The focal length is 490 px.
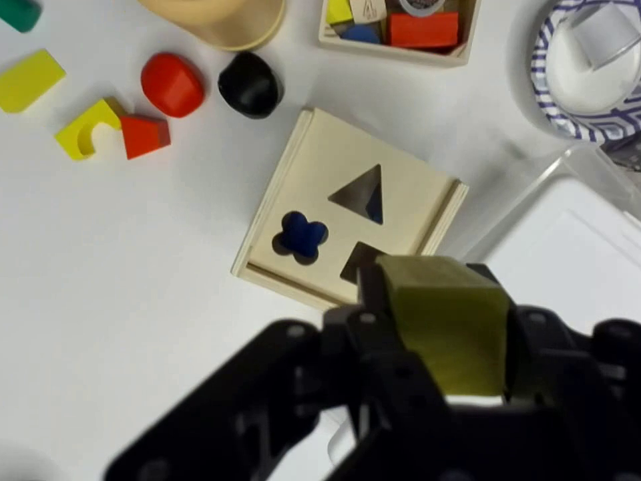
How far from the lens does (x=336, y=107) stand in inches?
19.20

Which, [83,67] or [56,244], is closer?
[83,67]

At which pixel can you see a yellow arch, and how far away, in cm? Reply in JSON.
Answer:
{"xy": [88, 127], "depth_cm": 46.7}

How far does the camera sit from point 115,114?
45.4cm

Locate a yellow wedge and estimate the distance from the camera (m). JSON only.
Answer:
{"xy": [25, 80], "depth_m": 0.463}

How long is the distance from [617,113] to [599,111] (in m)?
0.017

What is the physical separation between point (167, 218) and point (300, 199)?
0.199 meters

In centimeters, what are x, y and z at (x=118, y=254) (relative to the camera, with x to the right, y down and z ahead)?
(-21.3, 1.5, 52.3)

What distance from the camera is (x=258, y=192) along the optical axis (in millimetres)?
508

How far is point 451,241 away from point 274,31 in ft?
0.893

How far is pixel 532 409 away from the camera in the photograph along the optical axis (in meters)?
0.095

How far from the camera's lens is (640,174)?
1.439ft

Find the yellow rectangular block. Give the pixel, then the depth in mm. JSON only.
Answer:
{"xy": [455, 335], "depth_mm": 132}

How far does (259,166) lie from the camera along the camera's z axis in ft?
1.643

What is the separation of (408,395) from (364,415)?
20 mm

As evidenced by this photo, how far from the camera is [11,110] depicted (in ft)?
1.517

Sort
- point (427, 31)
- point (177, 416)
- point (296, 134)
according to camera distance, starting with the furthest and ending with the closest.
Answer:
point (427, 31) → point (296, 134) → point (177, 416)

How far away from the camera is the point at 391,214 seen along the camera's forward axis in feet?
1.262

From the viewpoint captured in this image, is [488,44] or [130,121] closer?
[130,121]

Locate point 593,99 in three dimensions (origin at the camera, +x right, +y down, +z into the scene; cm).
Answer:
(27.5, -14.1, 48.7)
